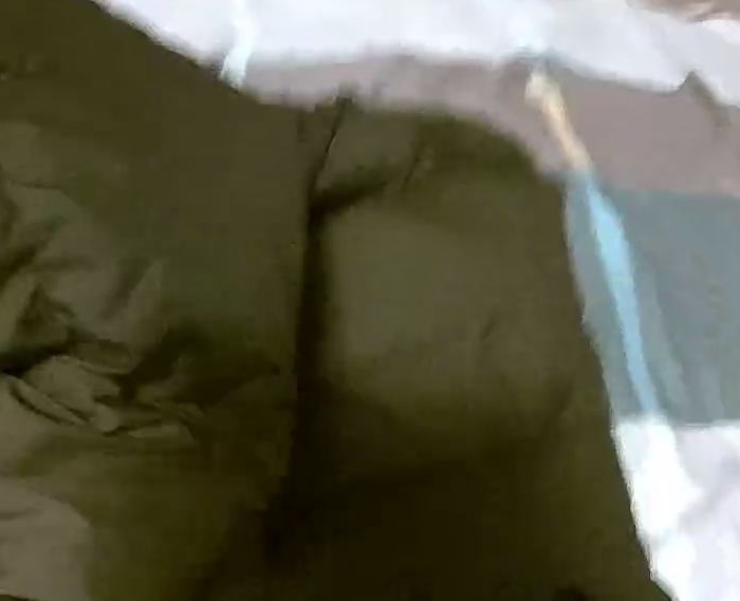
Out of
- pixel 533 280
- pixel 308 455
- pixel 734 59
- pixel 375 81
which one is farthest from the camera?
pixel 734 59

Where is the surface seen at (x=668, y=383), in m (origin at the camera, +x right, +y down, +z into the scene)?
(0.148, 0.036, 0.296)

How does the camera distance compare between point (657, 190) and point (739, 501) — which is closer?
point (739, 501)

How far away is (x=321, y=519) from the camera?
20.6 centimetres

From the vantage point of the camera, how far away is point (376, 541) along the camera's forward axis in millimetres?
203

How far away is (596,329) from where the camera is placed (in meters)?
0.31

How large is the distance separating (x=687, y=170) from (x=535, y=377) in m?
0.24

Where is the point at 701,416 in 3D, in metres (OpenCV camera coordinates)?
(0.165, 0.051, 0.289)

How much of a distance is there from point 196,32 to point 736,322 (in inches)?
14.97

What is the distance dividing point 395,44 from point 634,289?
0.733 feet

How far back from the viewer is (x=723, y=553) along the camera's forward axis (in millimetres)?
250

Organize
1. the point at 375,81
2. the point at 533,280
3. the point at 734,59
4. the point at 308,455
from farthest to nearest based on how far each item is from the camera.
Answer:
the point at 734,59, the point at 375,81, the point at 533,280, the point at 308,455

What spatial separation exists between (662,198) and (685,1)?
33.0 centimetres

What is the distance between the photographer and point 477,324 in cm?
24.7

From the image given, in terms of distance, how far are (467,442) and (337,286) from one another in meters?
0.08

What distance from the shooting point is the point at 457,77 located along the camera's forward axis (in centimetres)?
40.1

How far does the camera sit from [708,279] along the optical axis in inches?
13.32

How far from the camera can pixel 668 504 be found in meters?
0.26

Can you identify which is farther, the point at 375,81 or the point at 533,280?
the point at 375,81

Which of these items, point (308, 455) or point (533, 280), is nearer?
point (308, 455)

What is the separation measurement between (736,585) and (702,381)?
4.08 inches

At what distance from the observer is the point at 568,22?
1.550 feet

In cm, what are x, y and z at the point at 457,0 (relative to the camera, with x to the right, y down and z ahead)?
(7.0, -23.6, 46.7)
